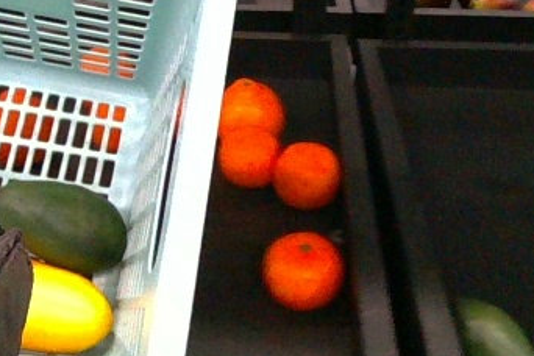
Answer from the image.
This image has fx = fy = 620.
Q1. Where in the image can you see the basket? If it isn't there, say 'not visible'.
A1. (174, 192)

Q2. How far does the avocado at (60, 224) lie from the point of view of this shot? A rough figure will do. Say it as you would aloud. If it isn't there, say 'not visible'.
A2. Forty-two centimetres.

